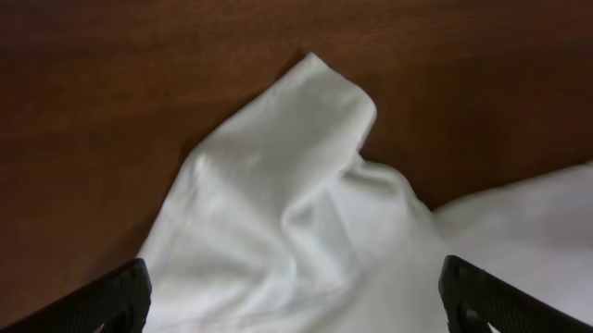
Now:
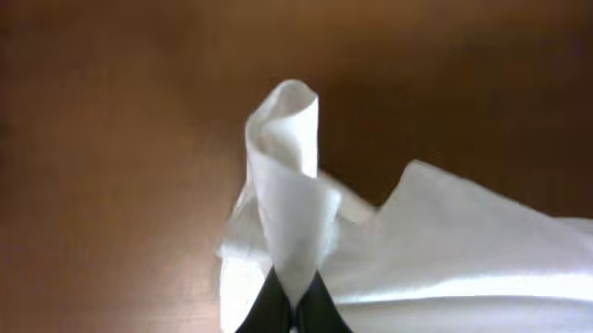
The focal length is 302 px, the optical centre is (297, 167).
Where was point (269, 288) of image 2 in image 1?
on the gripper
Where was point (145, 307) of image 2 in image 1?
out of view
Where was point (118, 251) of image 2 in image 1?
out of view
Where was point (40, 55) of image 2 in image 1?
out of view
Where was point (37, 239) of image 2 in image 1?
out of view
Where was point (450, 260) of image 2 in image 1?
out of view
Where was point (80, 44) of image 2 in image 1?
out of view
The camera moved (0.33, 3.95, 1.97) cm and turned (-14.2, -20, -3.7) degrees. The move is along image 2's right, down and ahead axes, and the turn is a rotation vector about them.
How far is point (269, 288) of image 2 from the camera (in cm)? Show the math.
Same point in image 1: it moves with the camera, so can't triangulate
Depth by eye ≈ 7.3 cm
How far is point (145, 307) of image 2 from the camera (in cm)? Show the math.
Same point in image 1: out of view, so can't triangulate
Depth by eye ≈ 26.1 cm
